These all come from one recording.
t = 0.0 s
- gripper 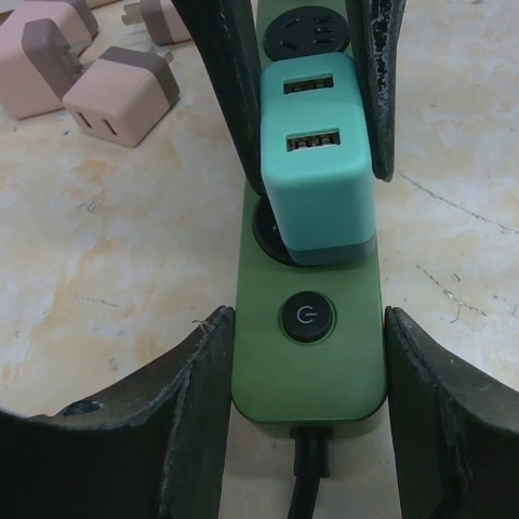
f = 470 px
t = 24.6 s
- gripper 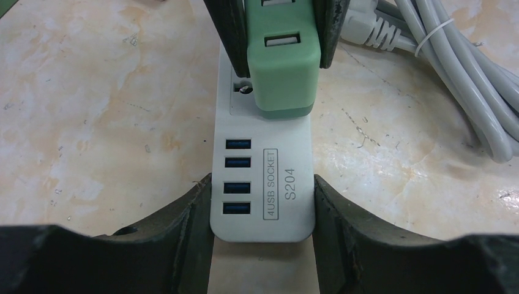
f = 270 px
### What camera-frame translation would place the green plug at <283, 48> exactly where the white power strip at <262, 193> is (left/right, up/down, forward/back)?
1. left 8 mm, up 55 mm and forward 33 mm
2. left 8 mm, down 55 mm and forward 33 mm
2. left 8 mm, down 55 mm and forward 33 mm

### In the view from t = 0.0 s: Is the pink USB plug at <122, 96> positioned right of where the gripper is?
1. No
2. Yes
1. No

